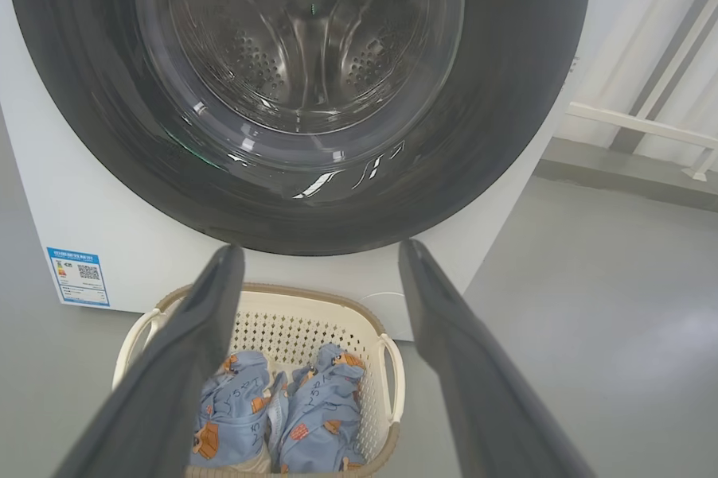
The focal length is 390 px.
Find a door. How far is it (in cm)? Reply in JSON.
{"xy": [509, 105], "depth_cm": 36.8}
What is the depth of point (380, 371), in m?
0.483
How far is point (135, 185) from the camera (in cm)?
42.0
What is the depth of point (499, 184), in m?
0.473
